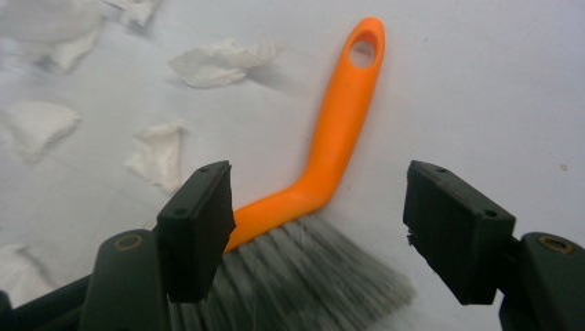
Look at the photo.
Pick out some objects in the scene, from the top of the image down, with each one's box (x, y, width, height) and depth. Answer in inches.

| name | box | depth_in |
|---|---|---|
| crumpled white tissue | [0, 0, 103, 72] | 7.4 |
| orange brush | [226, 18, 159, 233] | 6.1 |
| crumpled white tissue | [168, 36, 113, 52] | 6.9 |
| crumpled white tissue | [0, 101, 80, 60] | 6.7 |
| crumpled white tissue | [126, 123, 55, 70] | 6.3 |
| crumpled white tissue | [0, 244, 55, 64] | 6.1 |

